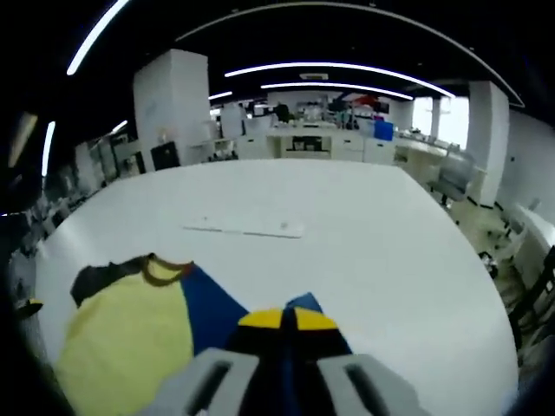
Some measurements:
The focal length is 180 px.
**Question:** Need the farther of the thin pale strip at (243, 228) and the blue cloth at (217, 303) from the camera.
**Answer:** The thin pale strip

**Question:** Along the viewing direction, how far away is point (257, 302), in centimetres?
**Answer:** Roughly 24.0 cm

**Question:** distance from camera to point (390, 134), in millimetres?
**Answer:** Roughly 1816 mm

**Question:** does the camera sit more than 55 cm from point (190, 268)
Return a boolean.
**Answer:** False

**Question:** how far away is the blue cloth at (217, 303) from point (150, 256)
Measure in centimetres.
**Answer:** Roughly 21.3 cm

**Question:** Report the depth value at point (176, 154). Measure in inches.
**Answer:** Roughly 86.9 in

